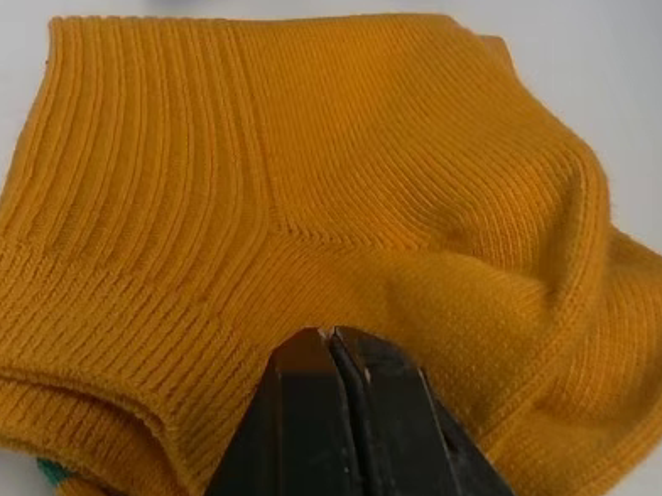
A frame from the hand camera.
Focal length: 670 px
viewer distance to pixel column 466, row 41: 13.2 cm
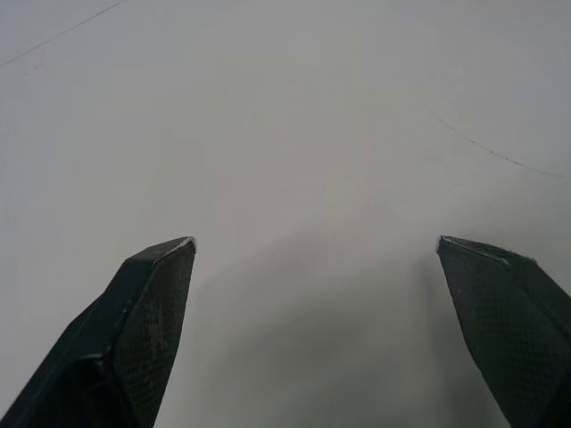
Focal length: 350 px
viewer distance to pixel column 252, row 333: 10.5 cm
